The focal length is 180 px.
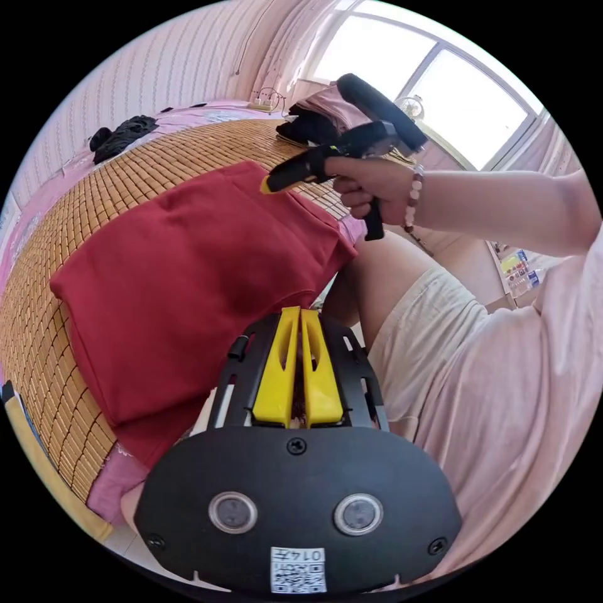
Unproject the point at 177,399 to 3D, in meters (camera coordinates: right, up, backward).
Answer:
(-0.129, -0.093, -0.139)

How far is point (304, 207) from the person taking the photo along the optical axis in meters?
0.268

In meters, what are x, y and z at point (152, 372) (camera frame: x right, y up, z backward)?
(-0.155, -0.066, -0.134)

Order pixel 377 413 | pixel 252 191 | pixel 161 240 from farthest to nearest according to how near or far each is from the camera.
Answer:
1. pixel 252 191
2. pixel 161 240
3. pixel 377 413

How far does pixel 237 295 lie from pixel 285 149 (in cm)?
58.3

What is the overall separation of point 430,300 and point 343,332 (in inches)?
7.56

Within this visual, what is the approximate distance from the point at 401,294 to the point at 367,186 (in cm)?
16.5

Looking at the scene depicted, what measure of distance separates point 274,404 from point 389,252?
1.077ft

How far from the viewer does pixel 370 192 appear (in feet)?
0.533

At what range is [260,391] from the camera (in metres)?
0.068

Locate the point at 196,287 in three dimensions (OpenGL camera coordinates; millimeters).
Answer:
(-124, 23, -182)

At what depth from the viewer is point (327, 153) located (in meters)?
0.142

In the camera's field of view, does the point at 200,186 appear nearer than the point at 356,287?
Yes

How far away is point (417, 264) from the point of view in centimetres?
26.0

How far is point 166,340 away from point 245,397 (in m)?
0.150

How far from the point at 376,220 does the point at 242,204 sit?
0.638ft

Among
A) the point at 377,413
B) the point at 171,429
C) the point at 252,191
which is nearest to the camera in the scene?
the point at 377,413

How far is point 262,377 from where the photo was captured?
0.245 ft

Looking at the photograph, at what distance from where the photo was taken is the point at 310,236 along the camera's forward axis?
261mm

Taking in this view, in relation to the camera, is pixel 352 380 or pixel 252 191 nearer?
pixel 352 380

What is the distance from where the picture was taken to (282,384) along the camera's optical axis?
0.071 m

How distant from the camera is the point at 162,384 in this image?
5.33 inches
